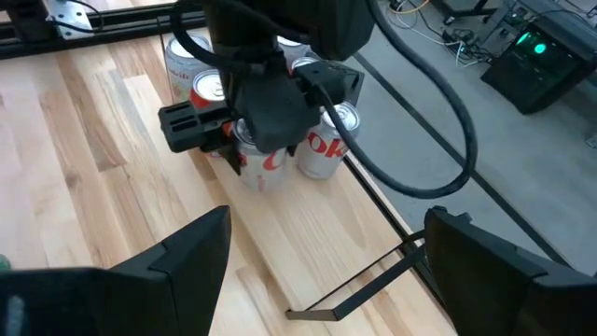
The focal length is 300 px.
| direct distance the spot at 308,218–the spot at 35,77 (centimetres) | 53.3 |
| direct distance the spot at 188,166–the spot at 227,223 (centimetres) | 43.3 |
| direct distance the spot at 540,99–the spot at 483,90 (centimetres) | 37.3 |
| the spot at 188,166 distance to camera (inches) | 19.6 |
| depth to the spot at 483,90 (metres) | 2.316 |
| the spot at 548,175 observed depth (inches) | 76.8 |
